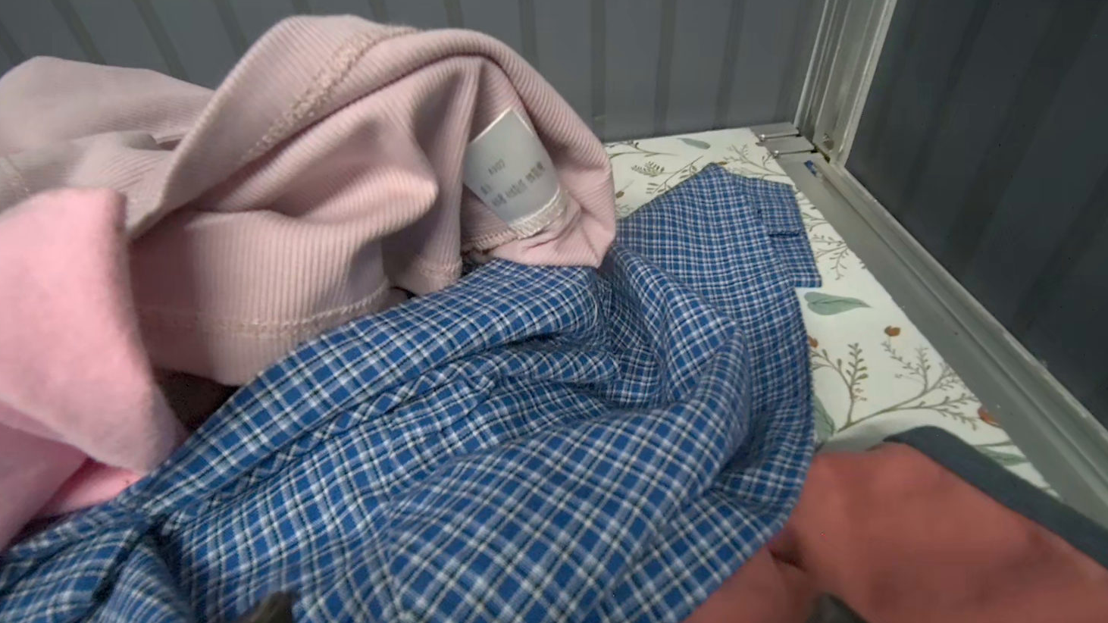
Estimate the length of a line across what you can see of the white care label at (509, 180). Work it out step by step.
True size ≈ 2.7 cm
Edge pixels: (484, 202), (545, 151)
Size in pixels = √((545 - 484)² + (202 - 151)²) = 80 px
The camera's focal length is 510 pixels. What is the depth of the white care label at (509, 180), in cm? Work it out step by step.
Depth = focal length × true size / size in pixels = 510 × 2.7 / 80 = 17.2 cm
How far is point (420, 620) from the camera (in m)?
0.099
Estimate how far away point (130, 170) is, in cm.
16.7
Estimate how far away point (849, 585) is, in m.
0.149
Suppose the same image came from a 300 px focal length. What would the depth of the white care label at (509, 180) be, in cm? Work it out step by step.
Depth = focal length × true size / size in pixels = 300 × 2.7 / 80 = 10.1 cm
